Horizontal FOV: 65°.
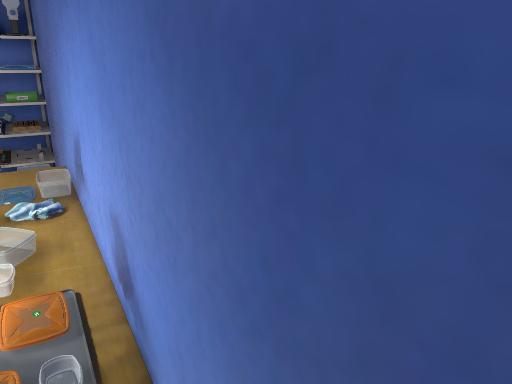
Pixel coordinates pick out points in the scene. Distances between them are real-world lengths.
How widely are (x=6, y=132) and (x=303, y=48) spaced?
326.4cm

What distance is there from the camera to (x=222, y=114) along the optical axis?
367 millimetres

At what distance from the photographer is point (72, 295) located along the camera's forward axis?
1158mm

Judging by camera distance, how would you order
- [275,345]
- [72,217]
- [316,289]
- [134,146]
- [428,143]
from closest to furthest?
1. [428,143]
2. [316,289]
3. [275,345]
4. [134,146]
5. [72,217]

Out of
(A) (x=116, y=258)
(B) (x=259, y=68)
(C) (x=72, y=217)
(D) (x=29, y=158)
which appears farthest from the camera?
(D) (x=29, y=158)

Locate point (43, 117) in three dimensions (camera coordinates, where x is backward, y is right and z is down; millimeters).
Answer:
(-3308, -1747, -613)

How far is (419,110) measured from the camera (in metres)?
0.183

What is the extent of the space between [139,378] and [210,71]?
0.768 meters

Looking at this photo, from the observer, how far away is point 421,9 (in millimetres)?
174

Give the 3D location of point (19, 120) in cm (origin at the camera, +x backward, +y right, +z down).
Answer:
(-324.3, -190.6, -57.6)

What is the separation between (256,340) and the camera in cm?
37.7

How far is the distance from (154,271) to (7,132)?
280.5 centimetres

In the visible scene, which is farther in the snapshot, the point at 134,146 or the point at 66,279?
the point at 66,279

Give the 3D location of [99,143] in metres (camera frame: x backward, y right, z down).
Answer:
(-1.052, -0.409, -0.127)

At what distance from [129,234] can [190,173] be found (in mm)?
463

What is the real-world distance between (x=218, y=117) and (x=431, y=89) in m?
0.230

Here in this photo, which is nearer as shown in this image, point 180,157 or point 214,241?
point 214,241

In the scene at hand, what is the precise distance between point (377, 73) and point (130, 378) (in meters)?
0.903

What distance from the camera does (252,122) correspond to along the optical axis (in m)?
0.320

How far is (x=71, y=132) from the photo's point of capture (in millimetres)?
1697

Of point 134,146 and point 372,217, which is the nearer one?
point 372,217

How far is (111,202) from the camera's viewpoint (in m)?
1.025

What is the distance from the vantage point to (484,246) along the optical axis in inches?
6.52
